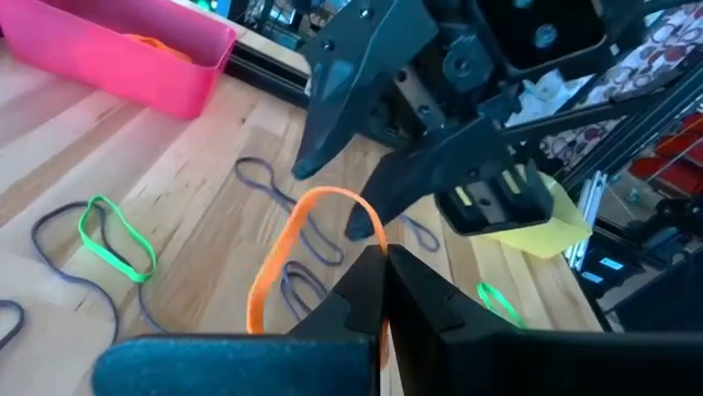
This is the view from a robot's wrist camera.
I need the depth offset of the surface at (594, 285) relative to the surface at (293, 74), please.
0.154 metres
Is the surface at (202, 64) nearer the camera than the surface at (149, 121), or is it the reverse?
The surface at (149, 121)
How much distance separates the camera from the surface at (427, 210)?
0.454 metres
how far between the surface at (682, 145) and the surface at (427, 210)
4.231 metres
The surface at (682, 145) vs the surface at (100, 242): how much deeper into the scene is the first?
3.111 metres
Calculate the distance from the surface at (202, 64) to the surface at (100, 242).
0.275 metres
